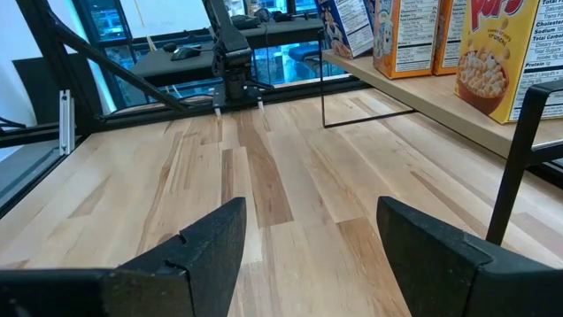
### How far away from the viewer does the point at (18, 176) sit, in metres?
0.526m

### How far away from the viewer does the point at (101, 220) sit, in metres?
0.390m

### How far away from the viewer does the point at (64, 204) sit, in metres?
0.434m

